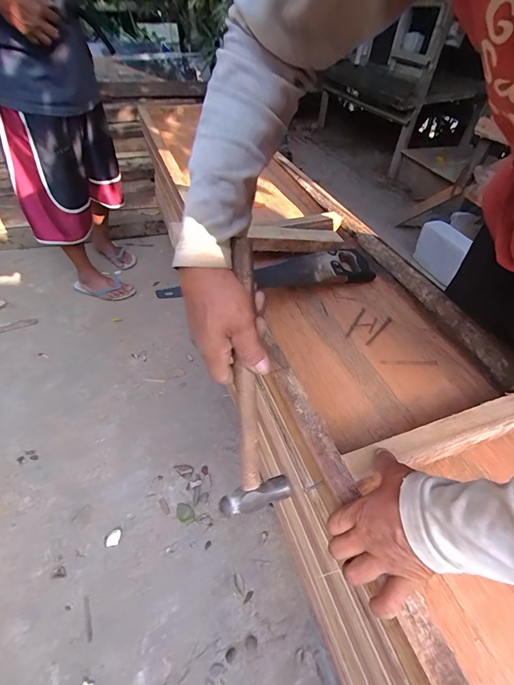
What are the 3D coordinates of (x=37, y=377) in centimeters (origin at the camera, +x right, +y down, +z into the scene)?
(-73.6, 11.9, 114.2)

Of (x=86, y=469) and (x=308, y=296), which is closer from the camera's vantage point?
(x=308, y=296)

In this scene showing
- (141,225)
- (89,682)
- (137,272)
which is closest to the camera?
(89,682)

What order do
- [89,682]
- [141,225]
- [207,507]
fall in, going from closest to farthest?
[89,682], [207,507], [141,225]

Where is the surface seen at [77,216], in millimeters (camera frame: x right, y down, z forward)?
(-657, -460, 1246)

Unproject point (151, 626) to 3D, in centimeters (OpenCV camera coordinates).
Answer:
(-22.4, 60.4, 72.3)

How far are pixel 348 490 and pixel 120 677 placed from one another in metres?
0.667

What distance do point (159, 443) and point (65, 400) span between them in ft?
1.172

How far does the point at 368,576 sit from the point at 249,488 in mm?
146

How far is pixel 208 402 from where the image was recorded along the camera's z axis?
114.0cm

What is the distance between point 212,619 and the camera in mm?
734

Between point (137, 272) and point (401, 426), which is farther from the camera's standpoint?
point (137, 272)

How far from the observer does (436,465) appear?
1.613ft

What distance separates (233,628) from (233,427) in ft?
1.580

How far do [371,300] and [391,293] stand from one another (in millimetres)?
49

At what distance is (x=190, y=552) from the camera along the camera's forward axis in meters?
0.824

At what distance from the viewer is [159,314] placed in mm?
1429

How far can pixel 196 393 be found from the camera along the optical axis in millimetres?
1169

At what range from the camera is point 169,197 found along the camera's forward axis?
49.64 inches

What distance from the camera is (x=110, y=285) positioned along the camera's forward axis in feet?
4.926

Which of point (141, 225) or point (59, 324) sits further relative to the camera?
point (141, 225)

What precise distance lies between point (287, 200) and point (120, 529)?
3.259 ft

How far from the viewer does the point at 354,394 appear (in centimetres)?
57.1
